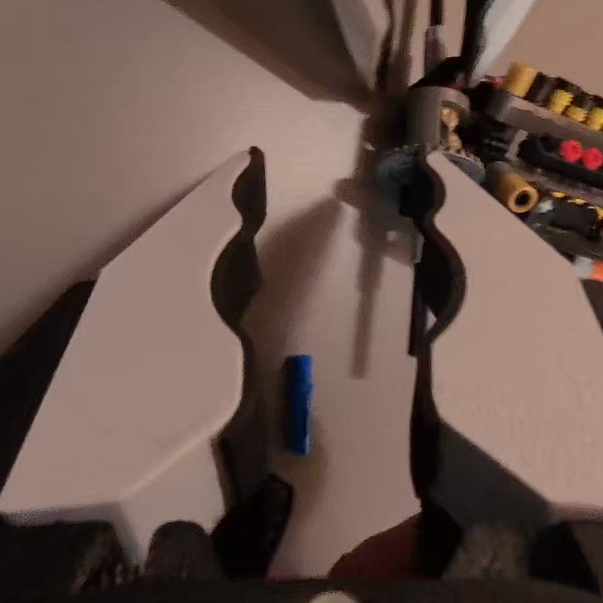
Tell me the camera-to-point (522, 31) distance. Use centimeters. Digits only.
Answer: 19.7
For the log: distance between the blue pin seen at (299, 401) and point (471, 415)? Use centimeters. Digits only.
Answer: 8.2
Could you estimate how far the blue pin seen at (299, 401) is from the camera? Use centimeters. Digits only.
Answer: 15.3
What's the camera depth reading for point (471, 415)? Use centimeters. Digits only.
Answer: 7.4
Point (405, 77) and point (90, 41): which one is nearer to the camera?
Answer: point (90, 41)
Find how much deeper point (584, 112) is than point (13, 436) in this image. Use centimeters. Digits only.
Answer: 9.0
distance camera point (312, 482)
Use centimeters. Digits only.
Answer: 15.9
